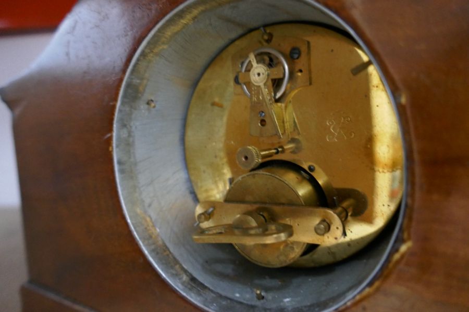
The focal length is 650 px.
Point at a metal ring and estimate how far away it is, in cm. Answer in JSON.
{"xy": [283, 65], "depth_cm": 21.5}
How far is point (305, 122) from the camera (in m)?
0.218
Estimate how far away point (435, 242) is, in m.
0.167
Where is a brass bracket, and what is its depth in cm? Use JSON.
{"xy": [275, 227], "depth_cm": 19.9}
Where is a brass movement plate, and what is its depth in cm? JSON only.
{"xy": [322, 121], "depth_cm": 21.5}
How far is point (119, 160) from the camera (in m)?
0.219
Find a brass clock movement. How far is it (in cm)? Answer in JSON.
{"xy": [293, 148], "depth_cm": 22.0}
